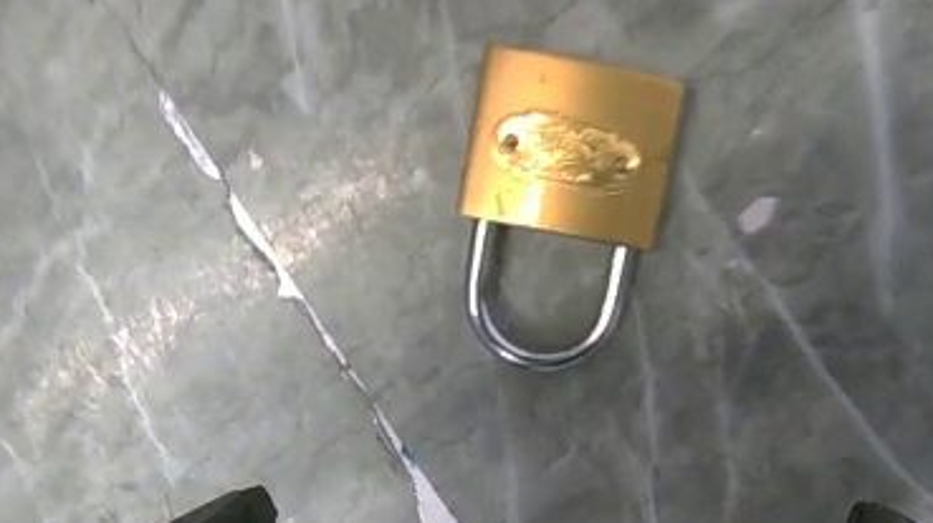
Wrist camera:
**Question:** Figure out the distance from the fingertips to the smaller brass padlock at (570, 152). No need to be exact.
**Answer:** 3 inches

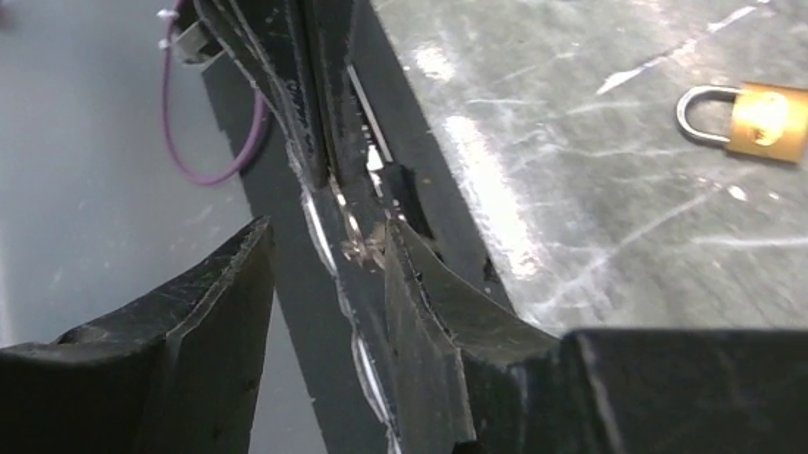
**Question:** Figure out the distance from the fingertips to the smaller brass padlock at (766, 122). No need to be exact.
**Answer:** 10 inches

